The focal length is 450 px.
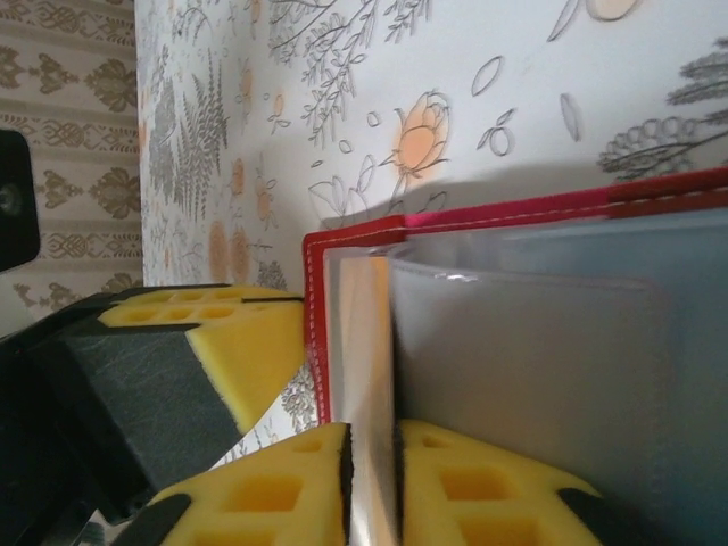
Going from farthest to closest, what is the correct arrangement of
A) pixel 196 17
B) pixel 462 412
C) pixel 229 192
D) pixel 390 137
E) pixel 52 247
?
pixel 52 247, pixel 196 17, pixel 229 192, pixel 390 137, pixel 462 412

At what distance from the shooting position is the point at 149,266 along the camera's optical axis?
1.674 feet

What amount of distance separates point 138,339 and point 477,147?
9.9cm

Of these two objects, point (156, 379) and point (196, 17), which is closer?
point (156, 379)

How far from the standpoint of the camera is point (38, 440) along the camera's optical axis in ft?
0.39

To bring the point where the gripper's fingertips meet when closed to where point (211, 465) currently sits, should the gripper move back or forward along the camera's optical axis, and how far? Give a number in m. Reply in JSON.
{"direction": "forward", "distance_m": 0.037}

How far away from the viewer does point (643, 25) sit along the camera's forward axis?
0.06 meters

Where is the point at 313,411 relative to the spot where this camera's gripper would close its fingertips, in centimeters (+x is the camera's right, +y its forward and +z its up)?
(-2.1, 6.6, -1.4)

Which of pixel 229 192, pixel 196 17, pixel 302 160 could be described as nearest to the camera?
pixel 302 160

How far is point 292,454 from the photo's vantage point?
2.93 inches

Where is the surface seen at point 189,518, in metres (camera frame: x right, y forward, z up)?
(-0.023, 0.057, -0.032)

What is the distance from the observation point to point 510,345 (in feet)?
0.25

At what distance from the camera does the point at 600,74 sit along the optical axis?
6.8 cm

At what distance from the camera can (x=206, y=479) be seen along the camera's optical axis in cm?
6.7

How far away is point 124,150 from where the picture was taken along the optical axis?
0.59 metres

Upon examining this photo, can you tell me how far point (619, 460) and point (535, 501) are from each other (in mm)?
14

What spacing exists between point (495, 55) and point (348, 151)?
0.184 feet

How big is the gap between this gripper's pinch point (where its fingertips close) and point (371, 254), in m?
0.04

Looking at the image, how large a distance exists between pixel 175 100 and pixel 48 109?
0.33 m

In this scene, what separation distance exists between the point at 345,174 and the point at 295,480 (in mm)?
90

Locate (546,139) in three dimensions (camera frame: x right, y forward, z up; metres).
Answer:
(0.031, 0.077, 0.023)

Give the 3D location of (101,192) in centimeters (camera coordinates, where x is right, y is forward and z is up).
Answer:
(-35.1, 58.2, 10.6)

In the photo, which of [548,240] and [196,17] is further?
[196,17]

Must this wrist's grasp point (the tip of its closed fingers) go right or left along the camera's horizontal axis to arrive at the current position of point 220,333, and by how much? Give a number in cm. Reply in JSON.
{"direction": "left", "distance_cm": 4.2}

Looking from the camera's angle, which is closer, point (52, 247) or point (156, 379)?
point (156, 379)

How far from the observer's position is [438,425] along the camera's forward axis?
0.09 metres

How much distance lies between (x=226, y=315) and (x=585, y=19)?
0.384 ft
